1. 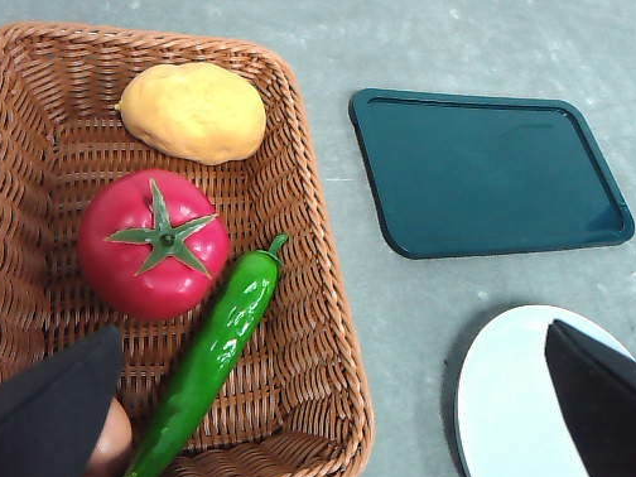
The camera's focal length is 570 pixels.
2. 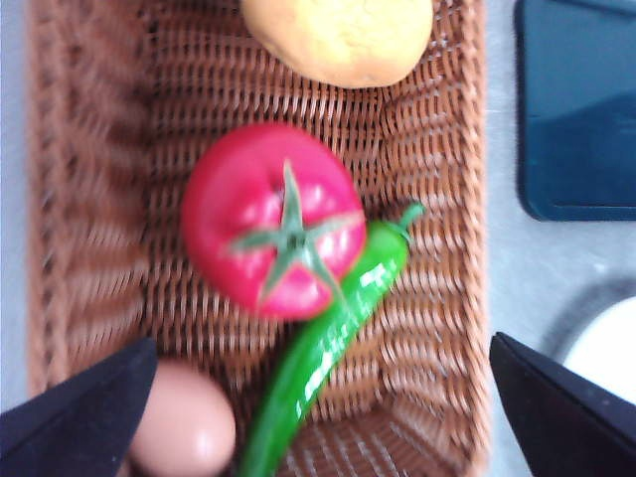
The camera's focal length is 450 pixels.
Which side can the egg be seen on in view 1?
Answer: left
